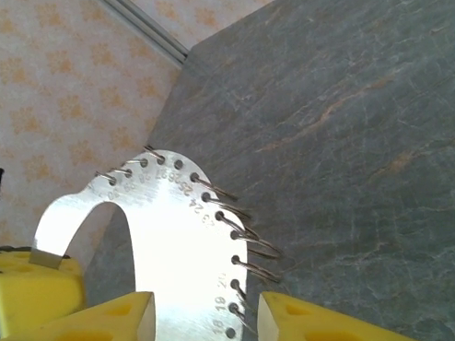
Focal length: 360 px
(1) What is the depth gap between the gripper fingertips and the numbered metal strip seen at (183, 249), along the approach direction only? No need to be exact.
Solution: To be level with the numbered metal strip seen at (183, 249), the gripper must still advance 0.05 m.
